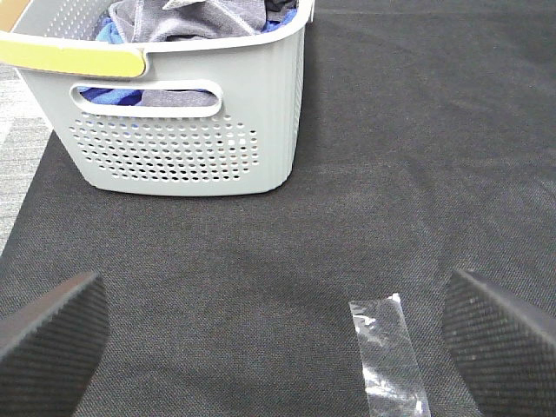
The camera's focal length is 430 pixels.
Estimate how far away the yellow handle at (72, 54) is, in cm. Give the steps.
Physical size ≈ 2.5 cm
Edge pixels: (71, 73), (74, 40)
Size in the image = √((74 - 71)² + (73 - 40)²) = 33 px
Distance = focal length × physical size / size in the image = 430 × 2.5 / 33 = 32.6 cm
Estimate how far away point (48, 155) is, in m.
0.50
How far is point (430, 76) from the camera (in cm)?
57.9
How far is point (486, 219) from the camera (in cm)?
42.9
